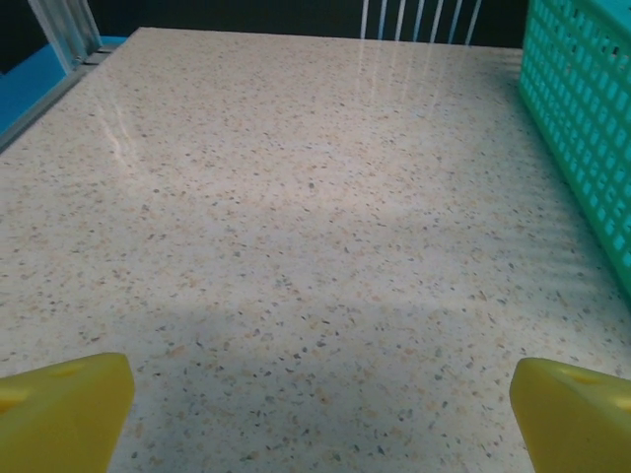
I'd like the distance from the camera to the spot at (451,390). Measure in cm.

Approximately 16.2 cm.

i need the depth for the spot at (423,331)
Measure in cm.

Approximately 18.0 cm.

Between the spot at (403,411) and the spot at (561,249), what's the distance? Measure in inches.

Approximately 5.3 in.

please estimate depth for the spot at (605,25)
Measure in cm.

Approximately 17.9 cm.

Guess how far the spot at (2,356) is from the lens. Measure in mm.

Approximately 170 mm.

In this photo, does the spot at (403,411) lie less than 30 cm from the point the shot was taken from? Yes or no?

Yes.

